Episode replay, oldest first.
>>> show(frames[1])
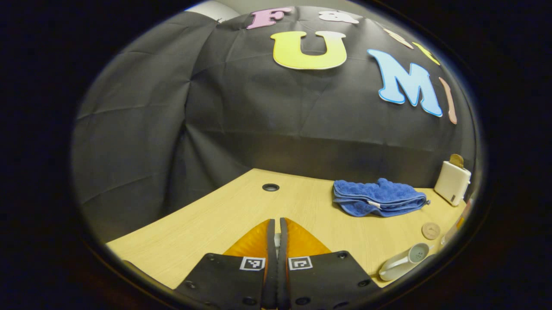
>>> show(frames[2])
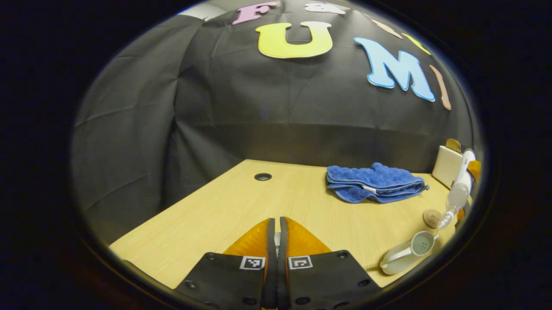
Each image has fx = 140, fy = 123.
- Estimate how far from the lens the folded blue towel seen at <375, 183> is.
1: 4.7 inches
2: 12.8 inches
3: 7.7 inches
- 2
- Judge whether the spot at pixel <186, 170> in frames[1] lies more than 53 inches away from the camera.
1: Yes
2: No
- 2
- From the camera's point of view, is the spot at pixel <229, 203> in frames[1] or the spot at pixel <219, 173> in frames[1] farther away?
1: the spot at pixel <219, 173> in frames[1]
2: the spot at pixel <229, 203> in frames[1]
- 1
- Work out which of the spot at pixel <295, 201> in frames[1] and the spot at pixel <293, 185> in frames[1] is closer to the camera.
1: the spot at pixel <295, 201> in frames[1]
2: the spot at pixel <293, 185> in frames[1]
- 1
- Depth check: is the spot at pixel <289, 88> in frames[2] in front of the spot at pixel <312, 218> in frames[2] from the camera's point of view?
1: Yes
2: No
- 2
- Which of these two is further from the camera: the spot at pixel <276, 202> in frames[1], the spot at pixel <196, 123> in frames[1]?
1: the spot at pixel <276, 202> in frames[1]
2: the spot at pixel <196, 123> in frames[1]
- 2
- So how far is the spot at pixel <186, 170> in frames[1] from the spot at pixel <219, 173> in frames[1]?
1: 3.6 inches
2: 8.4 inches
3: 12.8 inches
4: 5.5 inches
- 2
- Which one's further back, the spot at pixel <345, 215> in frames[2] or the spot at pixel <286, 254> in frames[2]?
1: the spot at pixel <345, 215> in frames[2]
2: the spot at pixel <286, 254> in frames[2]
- 1
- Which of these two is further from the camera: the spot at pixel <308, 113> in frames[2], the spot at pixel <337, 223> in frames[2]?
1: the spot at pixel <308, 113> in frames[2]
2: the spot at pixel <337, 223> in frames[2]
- 1
